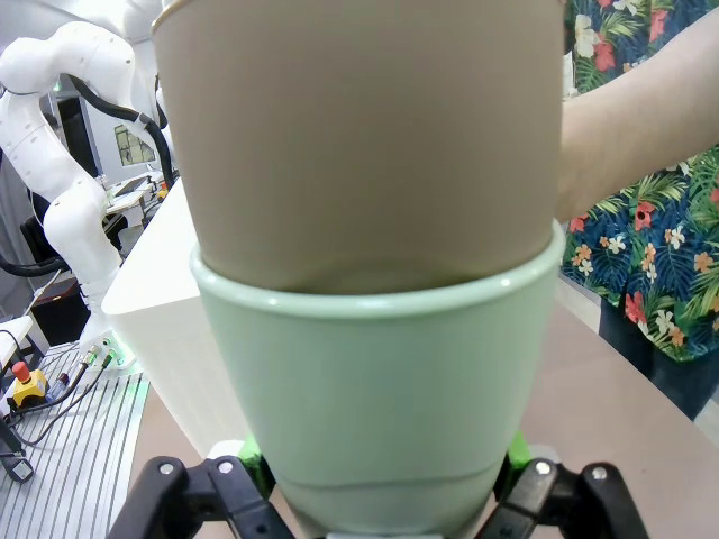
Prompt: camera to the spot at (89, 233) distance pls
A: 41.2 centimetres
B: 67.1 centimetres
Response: B

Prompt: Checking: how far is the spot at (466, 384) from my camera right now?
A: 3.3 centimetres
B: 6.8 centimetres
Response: B

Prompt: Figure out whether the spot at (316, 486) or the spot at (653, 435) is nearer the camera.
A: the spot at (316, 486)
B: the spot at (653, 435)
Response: A

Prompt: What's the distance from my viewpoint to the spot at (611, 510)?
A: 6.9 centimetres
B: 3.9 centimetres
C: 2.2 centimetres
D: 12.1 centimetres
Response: A

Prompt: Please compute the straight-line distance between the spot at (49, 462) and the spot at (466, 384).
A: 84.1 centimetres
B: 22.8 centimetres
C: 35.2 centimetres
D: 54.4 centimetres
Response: A

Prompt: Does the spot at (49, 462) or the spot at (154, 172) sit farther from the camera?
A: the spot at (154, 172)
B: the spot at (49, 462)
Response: A

